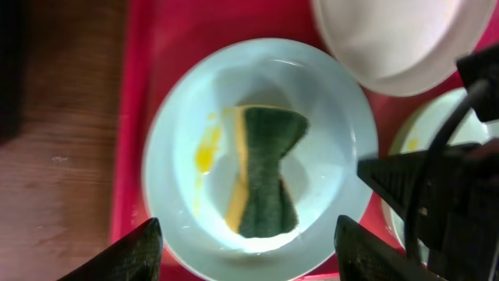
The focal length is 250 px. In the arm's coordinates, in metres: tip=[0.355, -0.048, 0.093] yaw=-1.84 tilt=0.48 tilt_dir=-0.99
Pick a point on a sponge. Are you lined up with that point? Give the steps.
Sponge: pixel (270, 127)
Where the gripper would land: (204, 171)
Offset right in the picture ≈ 0.042 m
Offset up in the picture ≈ 0.035 m
Picture right, in the arm's axes = (cos(yaw), sin(yaw)) = (cos(-1.84), sin(-1.84)) = (-0.266, -0.964)
Picture up, in the arm's axes = (-sin(yaw), cos(yaw)) = (0.964, -0.266)
Move = offset right × picture right + offset up × picture up = 0.042 × (-0.266, -0.964) + 0.035 × (0.964, -0.266) = (0.023, -0.050) m
Target = tip + move = (0.355, -0.048) + (0.023, -0.050) = (0.378, -0.098) m
Length of the move = √(0.023² + (-0.050)²) = 0.055 m
Lined up (within 0.02 m)? 0.055 ≥ 0.02, so no
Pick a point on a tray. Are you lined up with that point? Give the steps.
Tray: pixel (179, 30)
Where the gripper would land: (204, 171)
Offset right in the picture ≈ -0.017 m
Offset up in the picture ≈ 0.101 m
Picture right, in the arm's axes = (cos(yaw), sin(yaw)) = (cos(-1.84), sin(-1.84)) = (-0.266, -0.964)
Picture up, in the arm's axes = (-sin(yaw), cos(yaw)) = (0.964, -0.266)
Move = offset right × picture right + offset up × picture up = -0.017 × (-0.266, -0.964) + 0.101 × (0.964, -0.266) = (0.102, -0.010) m
Target = tip + move = (0.355, -0.048) + (0.102, -0.010) = (0.457, -0.058) m
Length of the move = √(0.102² + (-0.010)²) = 0.102 m
Lined up (within 0.02 m)? 0.102 ≥ 0.02, so no
